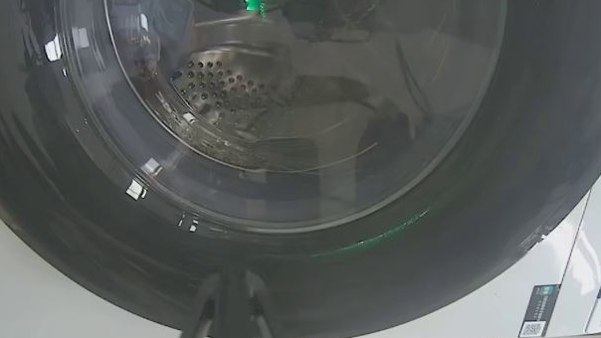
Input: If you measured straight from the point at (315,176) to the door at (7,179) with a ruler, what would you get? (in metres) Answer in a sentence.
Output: In the real scene, the point at (315,176) and the door at (7,179) are separated by 0.222 m, point to point.
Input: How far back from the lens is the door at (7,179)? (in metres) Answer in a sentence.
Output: The distance between the lens and the door at (7,179) is 0.314 m.
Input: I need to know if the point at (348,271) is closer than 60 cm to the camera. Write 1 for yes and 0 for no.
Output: 1
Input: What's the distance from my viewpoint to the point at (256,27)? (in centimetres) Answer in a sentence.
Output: The distance from the camera to the point at (256,27) is 33.2 cm.
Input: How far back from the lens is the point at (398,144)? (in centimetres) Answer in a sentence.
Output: The depth of the point at (398,144) is 35.8 cm.
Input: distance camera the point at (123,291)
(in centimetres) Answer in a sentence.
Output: The point at (123,291) has a depth from the camera of 36.4 cm.
